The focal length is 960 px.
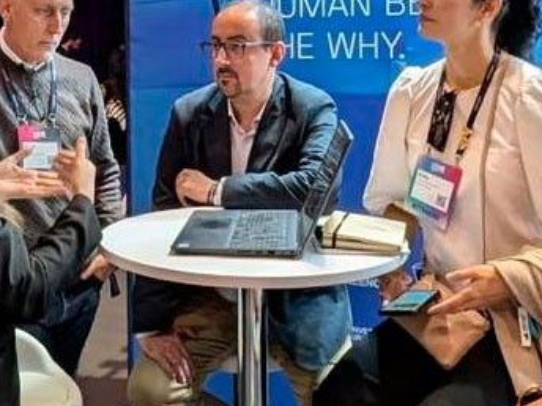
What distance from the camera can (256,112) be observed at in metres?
2.35

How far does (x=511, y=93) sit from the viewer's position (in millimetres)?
1821

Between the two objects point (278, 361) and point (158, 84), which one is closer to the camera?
point (278, 361)

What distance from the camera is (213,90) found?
7.88 feet

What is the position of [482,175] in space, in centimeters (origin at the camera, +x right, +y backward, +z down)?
(40, -183, -5)

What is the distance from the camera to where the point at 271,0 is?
2802 mm

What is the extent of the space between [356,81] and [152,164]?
70 centimetres

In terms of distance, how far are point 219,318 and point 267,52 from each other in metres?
0.65

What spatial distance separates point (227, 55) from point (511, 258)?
0.88 m

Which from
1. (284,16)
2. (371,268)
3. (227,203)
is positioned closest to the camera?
(371,268)

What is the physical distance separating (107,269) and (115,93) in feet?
14.8

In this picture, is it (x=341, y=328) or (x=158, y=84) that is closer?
(x=341, y=328)

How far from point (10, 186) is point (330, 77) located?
1275 mm

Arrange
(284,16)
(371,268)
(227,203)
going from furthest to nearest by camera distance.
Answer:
1. (284,16)
2. (227,203)
3. (371,268)

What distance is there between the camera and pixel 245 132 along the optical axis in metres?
2.35

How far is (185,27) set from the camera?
2899 mm

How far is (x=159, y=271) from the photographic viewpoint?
5.19ft

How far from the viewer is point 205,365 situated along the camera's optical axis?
2311mm

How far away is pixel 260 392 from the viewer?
203 centimetres

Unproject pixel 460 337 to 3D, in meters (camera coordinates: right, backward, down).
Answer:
(0.35, -1.80, 0.25)

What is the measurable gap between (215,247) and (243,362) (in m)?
0.39

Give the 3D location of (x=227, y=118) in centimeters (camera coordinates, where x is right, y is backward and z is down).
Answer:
(-11, -235, -21)

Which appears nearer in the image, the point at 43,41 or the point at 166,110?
the point at 43,41
